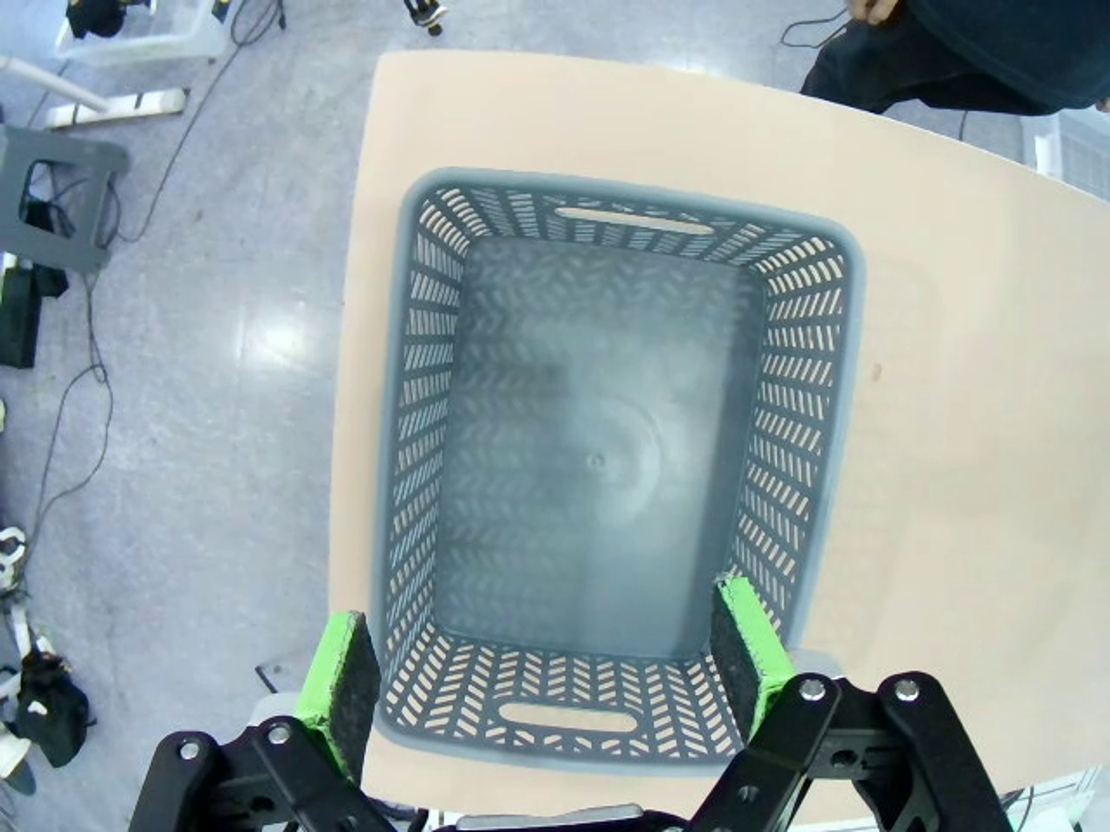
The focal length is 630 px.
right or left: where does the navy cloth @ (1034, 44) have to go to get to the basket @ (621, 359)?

left

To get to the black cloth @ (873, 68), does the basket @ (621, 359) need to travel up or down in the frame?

up

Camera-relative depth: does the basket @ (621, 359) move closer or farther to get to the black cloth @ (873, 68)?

farther

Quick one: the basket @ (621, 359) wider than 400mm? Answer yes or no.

no

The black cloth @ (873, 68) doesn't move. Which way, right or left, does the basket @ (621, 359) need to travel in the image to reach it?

right

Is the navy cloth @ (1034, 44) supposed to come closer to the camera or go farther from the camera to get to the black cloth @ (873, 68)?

farther

